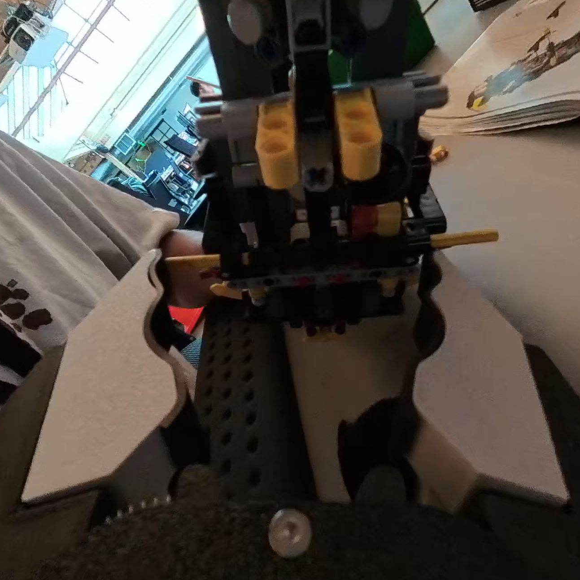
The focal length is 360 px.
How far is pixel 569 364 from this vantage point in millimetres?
146

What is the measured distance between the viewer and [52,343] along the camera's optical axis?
24.4cm

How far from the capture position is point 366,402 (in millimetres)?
212

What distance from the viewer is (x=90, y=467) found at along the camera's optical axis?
63 mm

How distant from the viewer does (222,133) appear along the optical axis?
0.312ft

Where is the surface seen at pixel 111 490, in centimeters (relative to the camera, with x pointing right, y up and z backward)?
(-2.9, -3.3, -6.1)

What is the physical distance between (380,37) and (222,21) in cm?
3.7

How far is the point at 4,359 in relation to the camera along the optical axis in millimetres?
214

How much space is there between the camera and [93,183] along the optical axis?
1.339 ft

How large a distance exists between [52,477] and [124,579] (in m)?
0.024

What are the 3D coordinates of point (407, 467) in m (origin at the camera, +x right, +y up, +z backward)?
(0.053, -0.079, -0.162)

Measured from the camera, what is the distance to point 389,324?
0.237m

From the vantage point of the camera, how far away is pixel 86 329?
92 millimetres

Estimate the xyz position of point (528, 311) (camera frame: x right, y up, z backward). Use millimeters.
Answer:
(116, -10, -172)

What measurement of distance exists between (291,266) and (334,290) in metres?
0.022
